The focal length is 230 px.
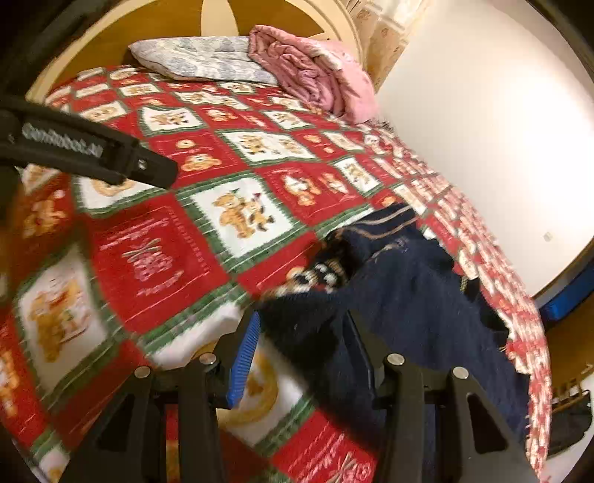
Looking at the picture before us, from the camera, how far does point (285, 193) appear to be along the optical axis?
0.239 metres

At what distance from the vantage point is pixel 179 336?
0.112 meters

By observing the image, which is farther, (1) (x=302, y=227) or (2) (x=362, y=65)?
(2) (x=362, y=65)

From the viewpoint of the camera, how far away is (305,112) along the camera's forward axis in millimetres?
496

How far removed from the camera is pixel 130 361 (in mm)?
87

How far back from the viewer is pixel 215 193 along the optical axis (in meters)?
0.192

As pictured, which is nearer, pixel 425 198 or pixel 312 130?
pixel 312 130

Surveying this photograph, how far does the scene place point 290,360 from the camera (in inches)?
5.19

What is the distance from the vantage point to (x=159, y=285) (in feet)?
0.404

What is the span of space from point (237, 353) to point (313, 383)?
0.239 feet

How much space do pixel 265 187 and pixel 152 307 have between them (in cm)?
16.2

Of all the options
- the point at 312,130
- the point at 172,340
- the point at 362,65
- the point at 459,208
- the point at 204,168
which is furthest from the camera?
the point at 362,65

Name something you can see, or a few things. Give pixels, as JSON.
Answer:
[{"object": "wooden headboard", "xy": [167, 22]}]

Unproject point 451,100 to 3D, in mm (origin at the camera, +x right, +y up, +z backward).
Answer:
(1181, 1209, -1169)

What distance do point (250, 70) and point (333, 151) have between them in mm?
440

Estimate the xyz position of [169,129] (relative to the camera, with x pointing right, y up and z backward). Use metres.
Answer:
(-0.160, 0.155, -0.217)

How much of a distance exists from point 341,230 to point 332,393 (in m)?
0.120

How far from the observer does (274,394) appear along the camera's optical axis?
0.115 meters
